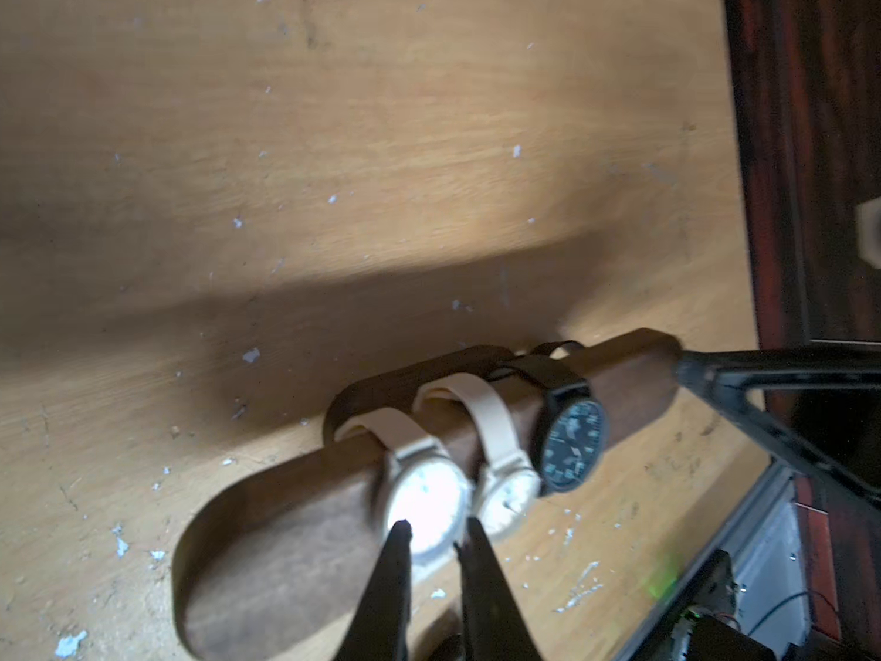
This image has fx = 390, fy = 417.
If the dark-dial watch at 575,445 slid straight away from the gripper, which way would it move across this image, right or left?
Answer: Right.
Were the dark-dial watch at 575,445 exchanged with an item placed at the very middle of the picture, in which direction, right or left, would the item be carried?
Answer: Right.
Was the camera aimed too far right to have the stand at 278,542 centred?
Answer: Yes.
